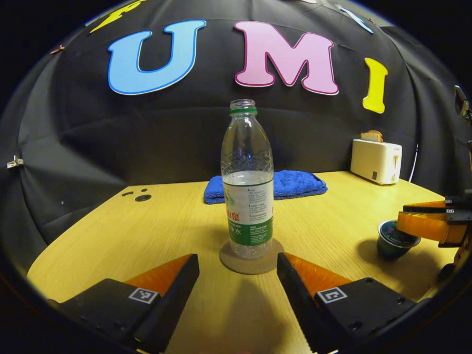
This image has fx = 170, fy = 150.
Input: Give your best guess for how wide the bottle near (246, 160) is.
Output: 2.8 centimeters
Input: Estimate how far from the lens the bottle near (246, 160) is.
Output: 8.6 centimeters
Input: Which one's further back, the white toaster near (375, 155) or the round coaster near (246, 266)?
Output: the white toaster
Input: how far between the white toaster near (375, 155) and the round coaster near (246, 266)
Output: 28.7 centimeters
